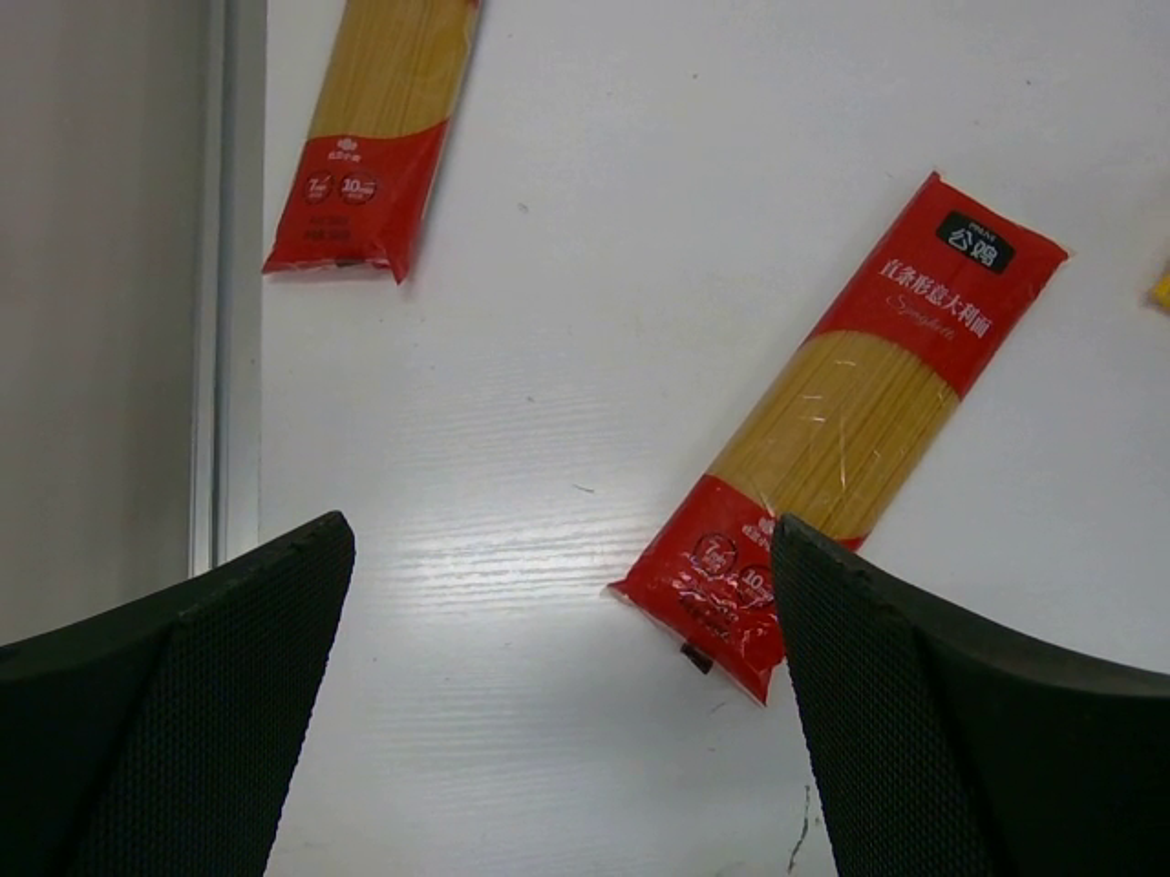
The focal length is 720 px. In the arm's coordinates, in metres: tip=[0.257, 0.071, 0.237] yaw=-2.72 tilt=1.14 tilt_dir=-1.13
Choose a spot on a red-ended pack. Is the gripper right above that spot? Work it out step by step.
Red-ended pack: at (863, 397)
Where the gripper would land: (591, 591)
Error right in the picture ~ 0.136 m
Error up in the picture ~ 0.093 m
Picture right, in the arm's axes = (cos(yaw), sin(yaw)) = (cos(-2.72), sin(-2.72)) = (-0.912, -0.409)
Picture up, in the arm's axes = (-sin(yaw), cos(yaw)) = (0.409, -0.912)
Move = error right * picture right + error up * picture up = 0.136 * (-0.912, -0.409) + 0.093 * (0.409, -0.912) = (-0.086, -0.140) m
Goal = tip + move = (0.257, 0.071) + (-0.086, -0.140) = (0.171, -0.069) m
Length of the move = sqrt((-0.086)**2 + (-0.140)**2) = 0.164 m
Lined up (within 0.02 m)? 0.164 >= 0.02, so no
